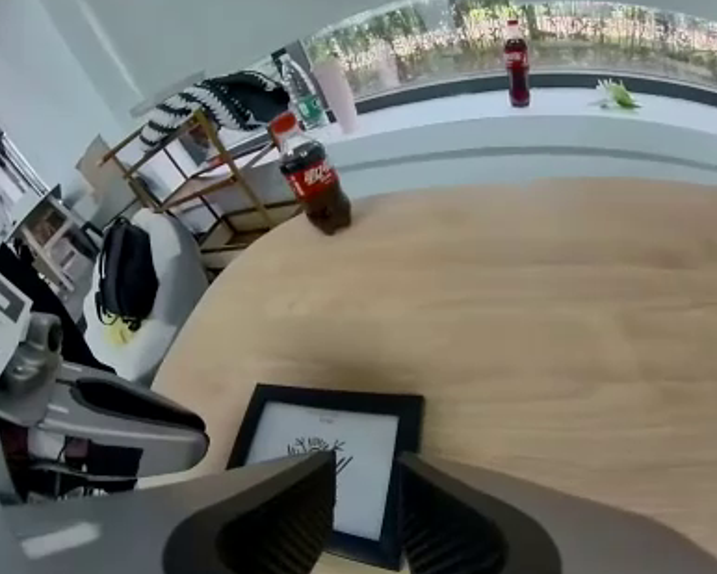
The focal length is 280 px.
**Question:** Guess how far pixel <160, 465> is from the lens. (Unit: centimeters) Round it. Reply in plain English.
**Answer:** The camera is separated from pixel <160, 465> by 12 cm.

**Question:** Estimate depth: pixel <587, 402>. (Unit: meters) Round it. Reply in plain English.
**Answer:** Pixel <587, 402> lies at roughly 0.14 m from the camera.

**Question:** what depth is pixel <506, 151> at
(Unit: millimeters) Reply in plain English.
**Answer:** The z-distance from the camera to pixel <506, 151> is 736 mm.

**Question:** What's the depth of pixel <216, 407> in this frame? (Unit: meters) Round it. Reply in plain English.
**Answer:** The camera sees pixel <216, 407> at a depth of 0.26 m.

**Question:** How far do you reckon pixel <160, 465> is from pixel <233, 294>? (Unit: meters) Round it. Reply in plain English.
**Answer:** In the real scene, pixel <160, 465> and pixel <233, 294> are separated by 0.28 m, point to point.

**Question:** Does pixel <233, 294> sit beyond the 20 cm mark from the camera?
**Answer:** yes

